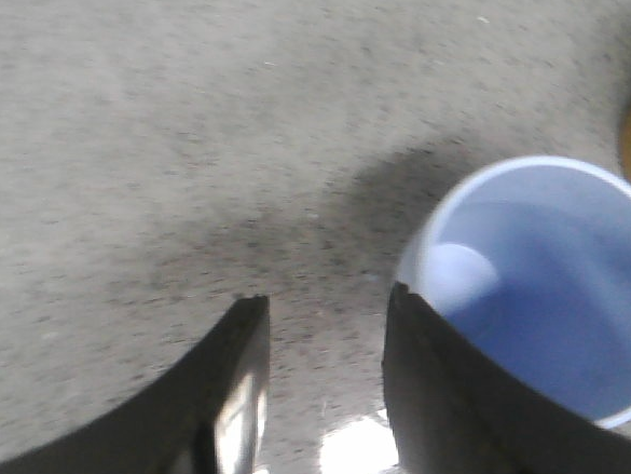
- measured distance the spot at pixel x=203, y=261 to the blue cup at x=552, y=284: 15.3 cm.
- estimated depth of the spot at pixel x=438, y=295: 24.9 cm.
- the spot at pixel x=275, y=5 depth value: 26.8 cm.
